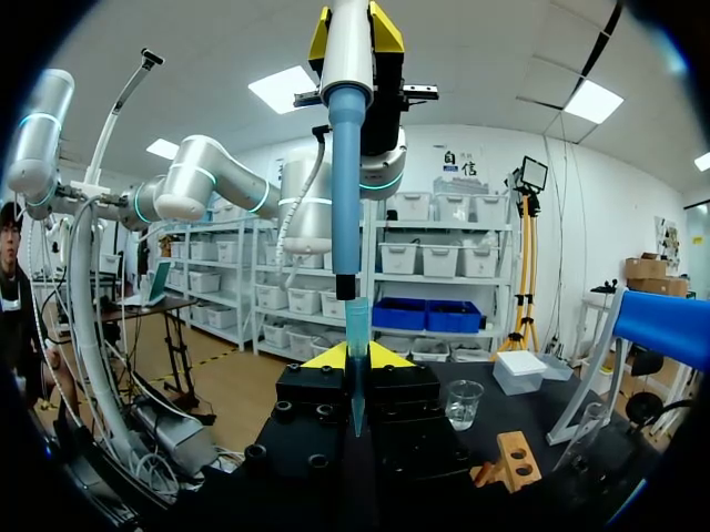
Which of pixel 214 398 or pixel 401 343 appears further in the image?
pixel 401 343

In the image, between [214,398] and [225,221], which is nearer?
[214,398]

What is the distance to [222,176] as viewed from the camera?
1.456 ft

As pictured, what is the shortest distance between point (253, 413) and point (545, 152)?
12.255ft

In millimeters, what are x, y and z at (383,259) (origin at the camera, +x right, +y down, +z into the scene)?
(180, 5, 1787)

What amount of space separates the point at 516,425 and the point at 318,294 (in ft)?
6.372

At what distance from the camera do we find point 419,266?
5.975 ft

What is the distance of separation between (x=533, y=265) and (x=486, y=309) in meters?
0.679

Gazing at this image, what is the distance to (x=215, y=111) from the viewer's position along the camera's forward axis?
1914 millimetres

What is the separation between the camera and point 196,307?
99.67 inches

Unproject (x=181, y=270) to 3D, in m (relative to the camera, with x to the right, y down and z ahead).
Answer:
(-2.622, 0.173, 2.711)

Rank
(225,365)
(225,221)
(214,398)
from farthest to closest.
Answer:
(225,221) > (225,365) > (214,398)

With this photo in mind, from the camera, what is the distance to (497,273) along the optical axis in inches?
75.46

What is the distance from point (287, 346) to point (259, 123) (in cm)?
261.4

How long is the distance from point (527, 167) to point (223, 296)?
328.4 centimetres

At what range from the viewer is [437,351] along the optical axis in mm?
1897

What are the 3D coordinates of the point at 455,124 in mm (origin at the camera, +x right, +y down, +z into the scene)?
(1086, -1530, 2183)

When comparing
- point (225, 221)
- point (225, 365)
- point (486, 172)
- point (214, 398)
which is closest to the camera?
point (214, 398)

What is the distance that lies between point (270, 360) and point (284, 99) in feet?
8.654

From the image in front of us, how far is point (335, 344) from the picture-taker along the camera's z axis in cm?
200.3

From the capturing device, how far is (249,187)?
0.517 meters

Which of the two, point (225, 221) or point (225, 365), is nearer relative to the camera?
point (225, 365)

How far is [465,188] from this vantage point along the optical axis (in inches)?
84.22
